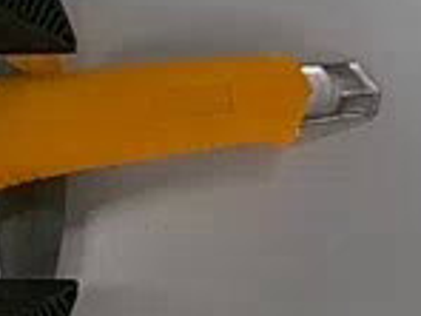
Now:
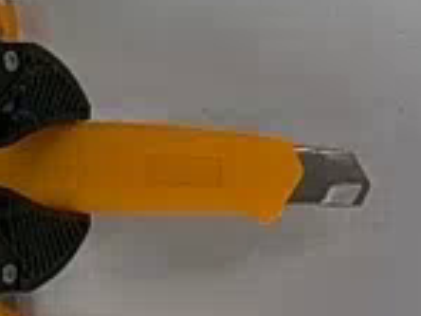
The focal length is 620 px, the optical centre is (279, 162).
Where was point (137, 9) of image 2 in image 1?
[196, 7]
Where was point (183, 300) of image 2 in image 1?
out of view
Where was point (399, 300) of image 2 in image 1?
out of view
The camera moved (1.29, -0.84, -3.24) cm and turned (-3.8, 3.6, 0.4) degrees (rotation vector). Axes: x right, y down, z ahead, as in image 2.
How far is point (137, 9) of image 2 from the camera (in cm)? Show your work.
Match in image 1: (196, 7)
Lens distortion: small
Corrected for the turn = (196, 7) rotated by (3.8, -3.6, -0.4) degrees = (153, -39)
Shift in y = -39 − 9 = -48 px
Pixels from centre = -39 − 162 = -201 px
Depth = (focal length × move down − pixels from centre × move ahead) / shift = (620 × (-0.84) − (-201) × (-3.24)) / (-48) = (-520.8 − 651.24) / (-48) = -1172.04 / (-48) = 24.4 cm
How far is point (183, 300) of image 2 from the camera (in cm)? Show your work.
Match in image 1: out of view, so can't triangulate
Depth by eye ≈ 24.2 cm
